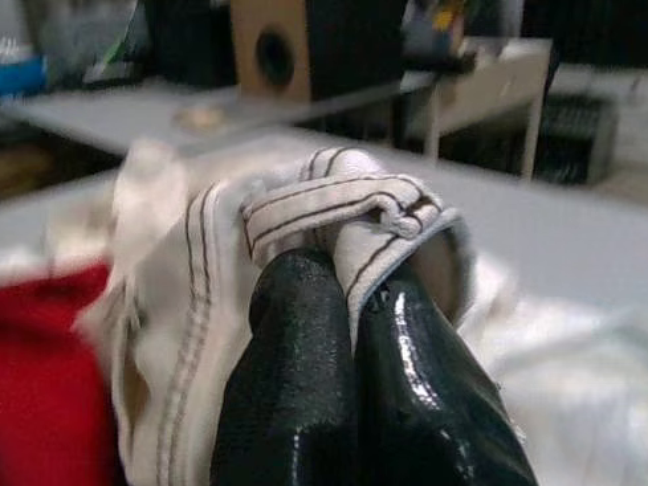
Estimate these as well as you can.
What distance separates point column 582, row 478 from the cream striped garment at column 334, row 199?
20 centimeters.
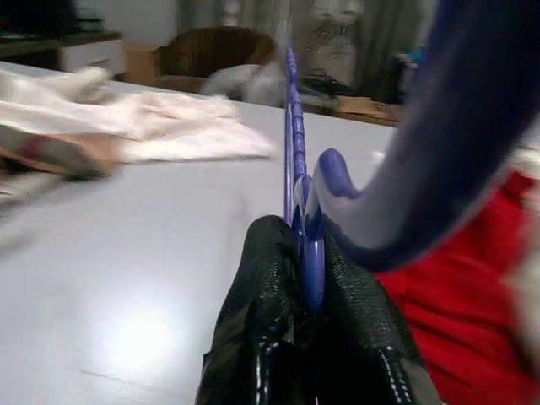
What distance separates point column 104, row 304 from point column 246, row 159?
30 centimeters.
